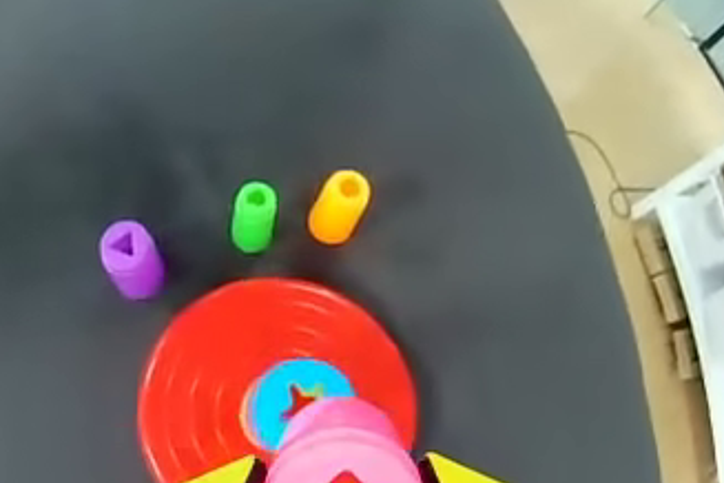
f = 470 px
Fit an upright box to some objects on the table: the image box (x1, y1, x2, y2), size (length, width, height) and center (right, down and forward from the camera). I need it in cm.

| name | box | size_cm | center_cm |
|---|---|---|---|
| purple cylinder | [100, 219, 164, 299] | [3.4, 3.1, 5.3] | [-13.7, 1.1, 26.2] |
| green cylinder | [230, 182, 277, 255] | [2.8, 2.4, 5.2] | [-7.0, -1.3, 29.2] |
| orange cylinder | [308, 171, 370, 246] | [3.1, 2.9, 5.3] | [-1.8, -1.9, 30.9] |

